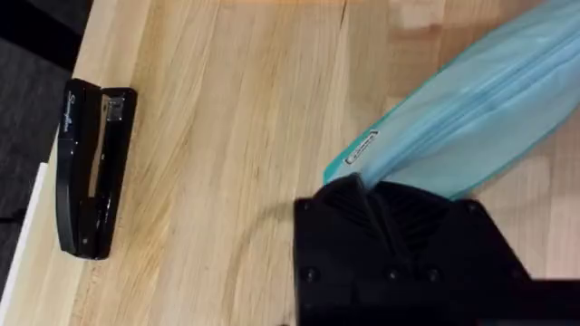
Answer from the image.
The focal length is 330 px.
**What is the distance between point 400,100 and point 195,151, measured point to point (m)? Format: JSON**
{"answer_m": 0.204}

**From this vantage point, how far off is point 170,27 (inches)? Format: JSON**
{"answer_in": 14.8}

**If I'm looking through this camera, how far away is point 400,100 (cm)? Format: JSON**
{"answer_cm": 29.3}

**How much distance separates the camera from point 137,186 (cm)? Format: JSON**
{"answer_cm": 34.9}

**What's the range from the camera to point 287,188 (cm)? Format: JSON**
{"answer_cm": 30.6}

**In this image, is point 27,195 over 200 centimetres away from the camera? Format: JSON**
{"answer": false}

